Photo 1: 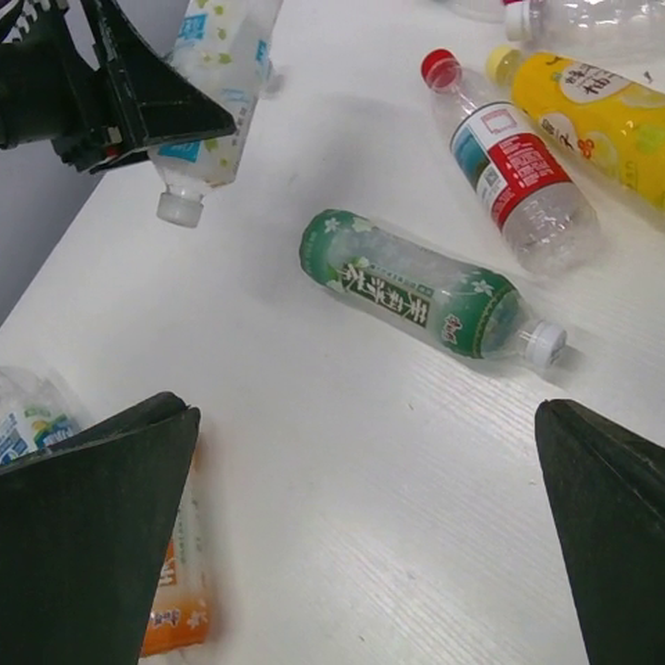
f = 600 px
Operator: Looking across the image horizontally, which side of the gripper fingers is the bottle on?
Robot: Right.
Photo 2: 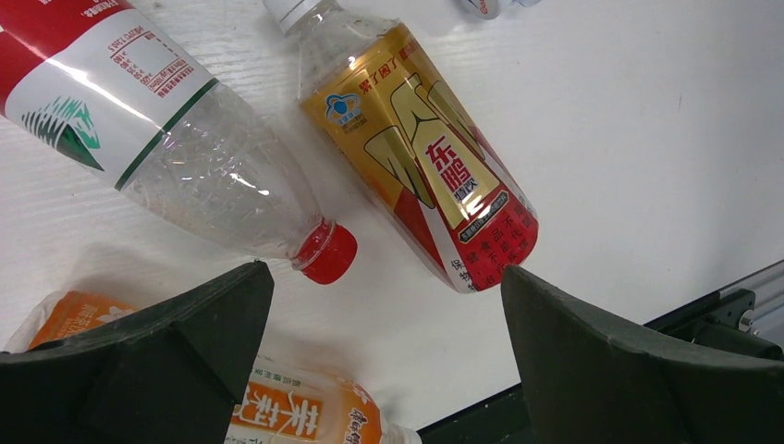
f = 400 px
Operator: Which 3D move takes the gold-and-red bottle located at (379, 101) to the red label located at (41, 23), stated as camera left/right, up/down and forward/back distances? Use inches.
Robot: Left 4 inches / up 0 inches / back 2 inches.
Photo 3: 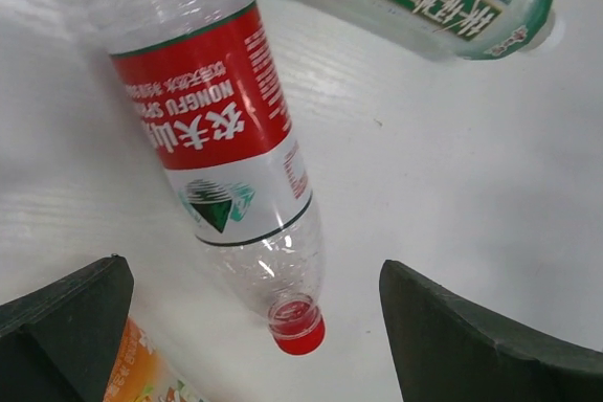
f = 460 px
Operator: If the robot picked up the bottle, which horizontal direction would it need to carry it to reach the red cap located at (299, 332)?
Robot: Right.
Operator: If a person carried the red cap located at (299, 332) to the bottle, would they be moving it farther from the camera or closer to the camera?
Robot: Closer.
